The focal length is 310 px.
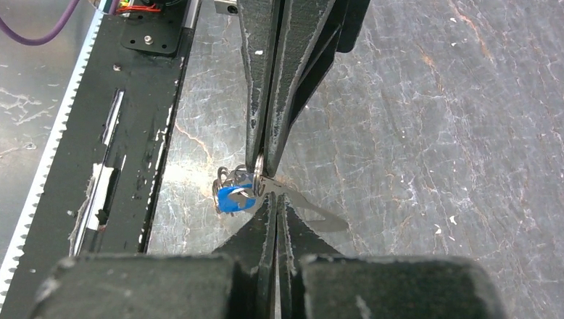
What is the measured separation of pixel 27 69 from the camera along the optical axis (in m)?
0.377

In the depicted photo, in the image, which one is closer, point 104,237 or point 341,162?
point 104,237

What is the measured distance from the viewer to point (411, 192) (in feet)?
1.259

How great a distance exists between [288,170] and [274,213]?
26.2 cm

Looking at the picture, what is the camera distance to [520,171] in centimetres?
41.1

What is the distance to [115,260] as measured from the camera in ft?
0.109

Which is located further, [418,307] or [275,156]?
[275,156]

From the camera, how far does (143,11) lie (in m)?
0.413

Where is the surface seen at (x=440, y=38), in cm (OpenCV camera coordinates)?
(23.7, -18.1, 47.0)

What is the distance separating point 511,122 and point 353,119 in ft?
0.750

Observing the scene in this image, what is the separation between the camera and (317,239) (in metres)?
0.089

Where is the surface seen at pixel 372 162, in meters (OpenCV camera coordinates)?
(0.112, 0.004, 0.391)

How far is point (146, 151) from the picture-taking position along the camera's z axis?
363mm

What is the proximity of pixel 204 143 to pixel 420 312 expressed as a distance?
362mm

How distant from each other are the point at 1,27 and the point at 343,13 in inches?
13.32

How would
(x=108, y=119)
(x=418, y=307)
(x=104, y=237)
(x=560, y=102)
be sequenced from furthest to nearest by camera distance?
1. (x=560, y=102)
2. (x=108, y=119)
3. (x=104, y=237)
4. (x=418, y=307)

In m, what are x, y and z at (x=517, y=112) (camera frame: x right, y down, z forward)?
(0.332, -0.067, 0.442)

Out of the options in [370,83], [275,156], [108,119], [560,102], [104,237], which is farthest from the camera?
[560,102]

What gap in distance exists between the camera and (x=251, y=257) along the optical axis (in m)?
0.075

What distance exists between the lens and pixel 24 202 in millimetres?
328

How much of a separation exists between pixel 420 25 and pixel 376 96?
0.152m

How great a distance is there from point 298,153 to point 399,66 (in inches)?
7.92

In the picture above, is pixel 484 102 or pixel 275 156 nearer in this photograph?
pixel 275 156
